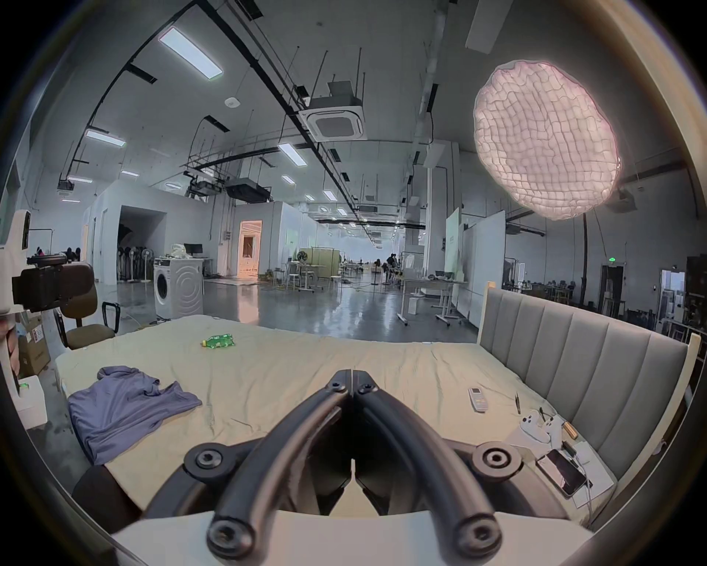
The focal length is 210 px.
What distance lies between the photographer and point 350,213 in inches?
321.19

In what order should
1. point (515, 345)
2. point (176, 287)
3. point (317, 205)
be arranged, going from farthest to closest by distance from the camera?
1. point (317, 205)
2. point (176, 287)
3. point (515, 345)

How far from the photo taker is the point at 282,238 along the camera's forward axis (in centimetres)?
723.7

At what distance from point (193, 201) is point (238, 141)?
2.825m

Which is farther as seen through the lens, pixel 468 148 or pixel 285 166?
pixel 285 166

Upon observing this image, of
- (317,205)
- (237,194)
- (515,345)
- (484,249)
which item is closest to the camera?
(515,345)

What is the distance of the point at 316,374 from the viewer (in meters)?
0.755

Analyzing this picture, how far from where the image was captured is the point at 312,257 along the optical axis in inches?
288.72

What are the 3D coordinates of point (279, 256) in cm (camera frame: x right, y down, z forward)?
(-268.1, -95.2, 717.5)

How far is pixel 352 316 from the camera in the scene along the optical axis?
12.092 ft

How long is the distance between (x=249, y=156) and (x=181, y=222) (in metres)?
3.736

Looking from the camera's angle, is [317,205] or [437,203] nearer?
[437,203]

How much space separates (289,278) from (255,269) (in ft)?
6.300

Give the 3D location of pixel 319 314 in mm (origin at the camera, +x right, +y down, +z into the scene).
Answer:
(-614, 553, 3669)

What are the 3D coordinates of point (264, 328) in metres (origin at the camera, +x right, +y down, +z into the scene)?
(-0.566, 0.288, 1.229)

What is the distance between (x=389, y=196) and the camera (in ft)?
27.355

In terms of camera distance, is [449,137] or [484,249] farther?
[449,137]

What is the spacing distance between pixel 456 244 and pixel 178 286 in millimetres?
4726

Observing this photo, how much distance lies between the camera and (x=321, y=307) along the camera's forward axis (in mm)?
4128

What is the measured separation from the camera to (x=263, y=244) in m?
7.315

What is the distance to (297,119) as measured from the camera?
316.7 cm

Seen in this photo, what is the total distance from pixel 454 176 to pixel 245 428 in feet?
24.232

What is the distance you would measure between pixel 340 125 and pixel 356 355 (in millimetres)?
3653
